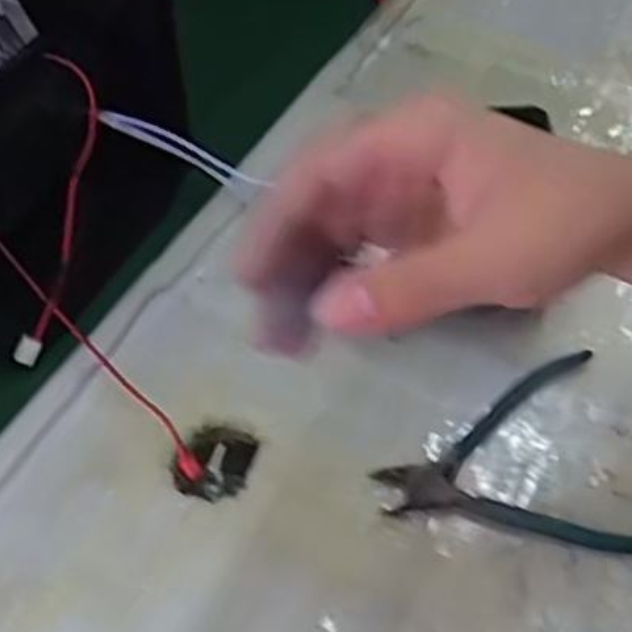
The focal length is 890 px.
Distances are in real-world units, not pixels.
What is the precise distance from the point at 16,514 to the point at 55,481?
0.024 meters

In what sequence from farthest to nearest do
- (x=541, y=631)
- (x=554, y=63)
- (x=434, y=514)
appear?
(x=554, y=63) → (x=434, y=514) → (x=541, y=631)

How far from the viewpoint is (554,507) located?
1.396 ft

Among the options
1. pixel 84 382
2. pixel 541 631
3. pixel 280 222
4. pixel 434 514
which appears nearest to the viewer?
pixel 280 222

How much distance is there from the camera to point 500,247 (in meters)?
0.287

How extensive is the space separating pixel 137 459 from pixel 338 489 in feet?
0.335

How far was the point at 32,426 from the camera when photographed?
0.468 m

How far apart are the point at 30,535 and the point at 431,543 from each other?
0.621 ft

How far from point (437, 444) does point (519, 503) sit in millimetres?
52

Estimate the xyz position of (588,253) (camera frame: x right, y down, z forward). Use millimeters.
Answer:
(93, -21, 298)

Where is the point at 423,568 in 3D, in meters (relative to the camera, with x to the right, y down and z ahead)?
(0.051, 0.120, 0.414)

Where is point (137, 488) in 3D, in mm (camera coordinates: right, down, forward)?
(-87, 85, 442)

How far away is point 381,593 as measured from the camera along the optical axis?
1.329 ft

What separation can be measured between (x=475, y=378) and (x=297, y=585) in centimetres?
14.8

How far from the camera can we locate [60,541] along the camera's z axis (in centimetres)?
42.4

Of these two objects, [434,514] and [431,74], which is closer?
[434,514]

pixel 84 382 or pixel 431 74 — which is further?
pixel 431 74

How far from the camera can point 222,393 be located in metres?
0.470

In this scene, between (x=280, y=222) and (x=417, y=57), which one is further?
(x=417, y=57)

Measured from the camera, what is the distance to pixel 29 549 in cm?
42.2

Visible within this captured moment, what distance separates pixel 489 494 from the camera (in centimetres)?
43.2

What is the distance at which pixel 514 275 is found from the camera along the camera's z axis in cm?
29.5

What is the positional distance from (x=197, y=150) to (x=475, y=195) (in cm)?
33.2
